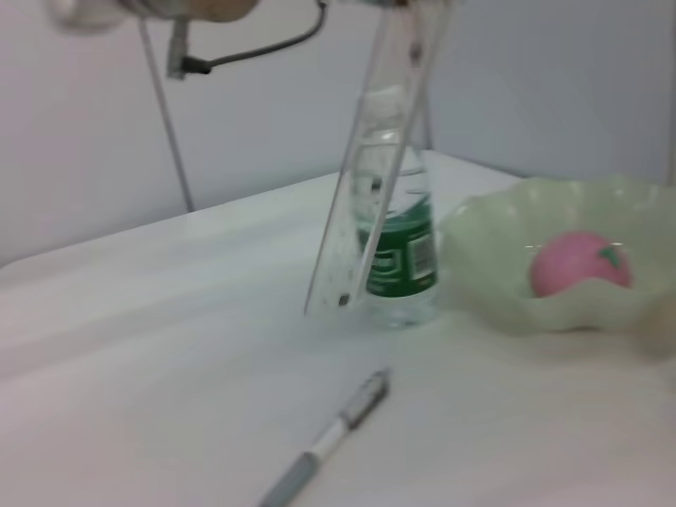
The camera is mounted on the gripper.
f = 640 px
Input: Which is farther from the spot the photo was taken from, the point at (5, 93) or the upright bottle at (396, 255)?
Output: The point at (5, 93)
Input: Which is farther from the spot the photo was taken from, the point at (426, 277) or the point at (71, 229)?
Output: The point at (71, 229)
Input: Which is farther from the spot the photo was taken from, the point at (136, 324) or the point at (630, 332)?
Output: The point at (136, 324)
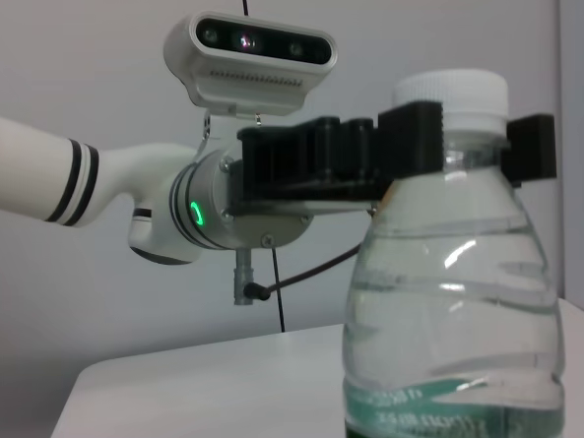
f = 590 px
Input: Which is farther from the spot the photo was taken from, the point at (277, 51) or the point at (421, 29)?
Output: The point at (421, 29)
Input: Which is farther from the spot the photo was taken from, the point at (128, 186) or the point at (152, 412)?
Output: The point at (152, 412)
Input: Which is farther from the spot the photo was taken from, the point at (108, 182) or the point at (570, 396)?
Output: The point at (570, 396)
